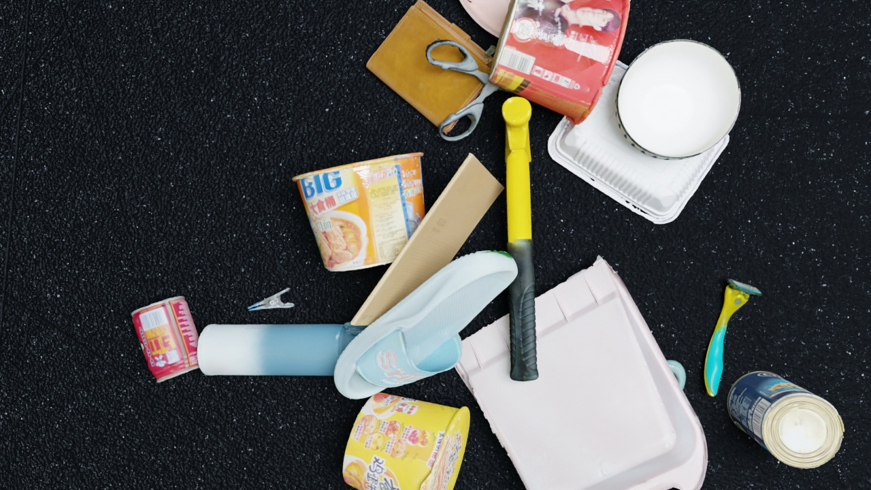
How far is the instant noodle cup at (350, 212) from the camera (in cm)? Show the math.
Edges: (292, 179), (422, 153)
True size parallel to the image plane ≈ 15.1 cm
Size in the image = √((422 − 292)² + (179 − 153)²) = 133 px
Focal length ≈ 620 px
Distance from the camera = focal length × true size ÷ size in the image = 620 × 15.1 ÷ 133 = 70.4 cm
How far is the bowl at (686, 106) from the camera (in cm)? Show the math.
Edges: (616, 98), (740, 98)
True size parallel to the image plane ≈ 12.7 cm
Size in the image = 740 − 616 = 124 px
Distance from the camera = focal length × true size ÷ size in the image = 620 × 12.7 ÷ 124 = 63.5 cm
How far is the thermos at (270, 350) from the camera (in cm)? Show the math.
Edges: (197, 345), (347, 345)
True size parallel to the image plane ≈ 18.4 cm
Size in the image = 347 − 197 = 150 px
Distance from the camera = focal length × true size ÷ size in the image = 620 × 18.4 ÷ 150 = 76.1 cm
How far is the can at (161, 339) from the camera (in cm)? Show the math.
Edges: (156, 302), (181, 374)
True size parallel to the image plane ≈ 9.6 cm
Size in the image = √((181 − 156)² + (374 − 302)²) = 76 px
Distance from the camera = focal length × true size ÷ size in the image = 620 × 9.6 ÷ 76 = 78.3 cm
